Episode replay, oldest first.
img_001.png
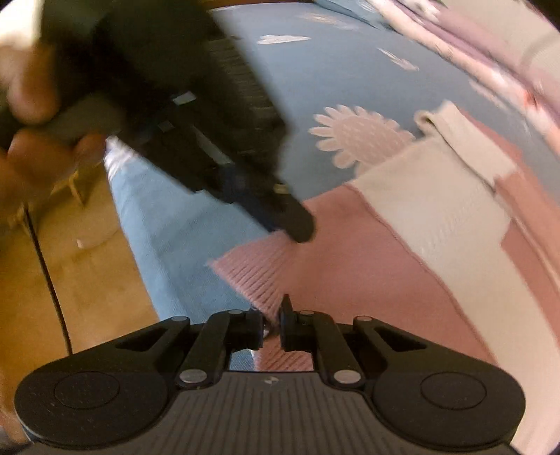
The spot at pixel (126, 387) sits 48 millimetres from the camera.
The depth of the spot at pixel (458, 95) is 404 millimetres.
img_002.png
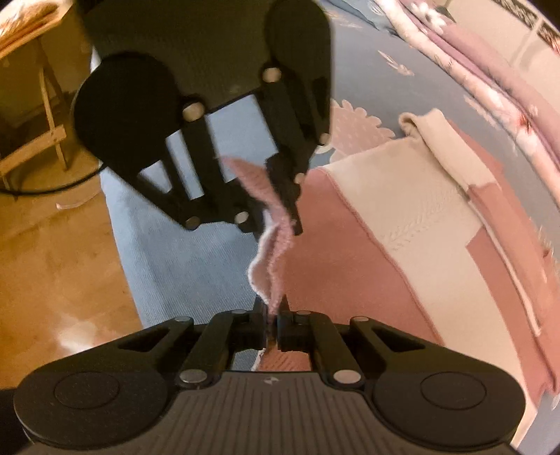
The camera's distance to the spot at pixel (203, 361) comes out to 63 millimetres.
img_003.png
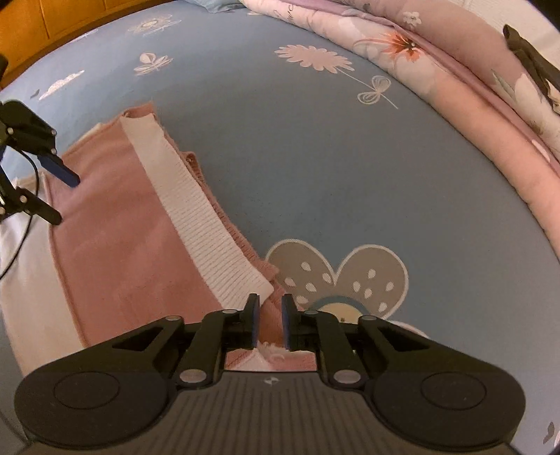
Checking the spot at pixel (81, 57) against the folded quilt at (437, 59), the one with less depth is the folded quilt at (437, 59).
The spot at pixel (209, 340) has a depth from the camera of 75 millimetres.
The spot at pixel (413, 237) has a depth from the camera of 230 millimetres.
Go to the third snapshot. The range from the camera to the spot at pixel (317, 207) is 240 millimetres.
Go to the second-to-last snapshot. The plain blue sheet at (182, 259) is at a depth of 191 millimetres.
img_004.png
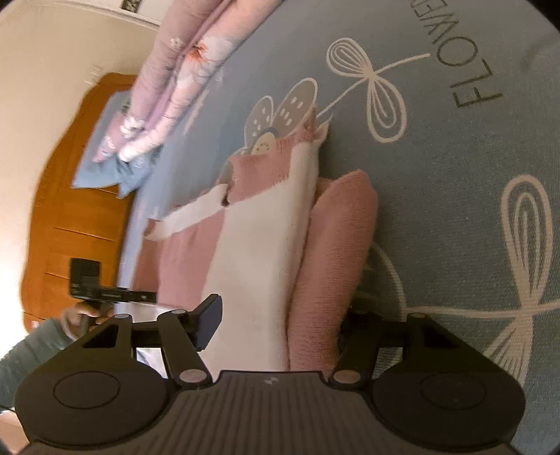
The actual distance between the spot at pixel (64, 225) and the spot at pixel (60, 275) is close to 275 millimetres.
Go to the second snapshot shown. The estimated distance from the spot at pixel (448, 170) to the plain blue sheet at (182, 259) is 326 millimetres.
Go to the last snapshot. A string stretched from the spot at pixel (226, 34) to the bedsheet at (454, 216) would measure 569 millimetres.
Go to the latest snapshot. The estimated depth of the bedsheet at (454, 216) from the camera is 91 millimetres.
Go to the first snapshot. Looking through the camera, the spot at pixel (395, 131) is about 298 millimetres away.
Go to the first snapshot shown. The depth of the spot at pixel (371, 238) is 216 millimetres.
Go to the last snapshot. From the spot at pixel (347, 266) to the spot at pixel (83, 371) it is 105 millimetres.
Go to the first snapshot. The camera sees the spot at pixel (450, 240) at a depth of 219 millimetres.
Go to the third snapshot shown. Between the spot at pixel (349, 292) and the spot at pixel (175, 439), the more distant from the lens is the spot at pixel (349, 292).
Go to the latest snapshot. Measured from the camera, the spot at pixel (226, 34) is 425 millimetres away.
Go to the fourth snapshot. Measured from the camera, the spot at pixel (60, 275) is 1070 millimetres away.
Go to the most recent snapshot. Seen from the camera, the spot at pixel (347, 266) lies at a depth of 110 millimetres.
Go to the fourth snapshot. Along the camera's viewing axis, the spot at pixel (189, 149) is 516 millimetres out.
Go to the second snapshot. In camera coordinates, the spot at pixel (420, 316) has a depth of 198 millimetres.
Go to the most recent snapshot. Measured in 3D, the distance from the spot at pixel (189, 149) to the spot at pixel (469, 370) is 566 millimetres.
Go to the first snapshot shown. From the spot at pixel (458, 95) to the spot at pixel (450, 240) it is 452 millimetres.
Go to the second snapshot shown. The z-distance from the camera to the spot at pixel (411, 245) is 228 millimetres.
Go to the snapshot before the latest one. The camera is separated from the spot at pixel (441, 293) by 205 millimetres.
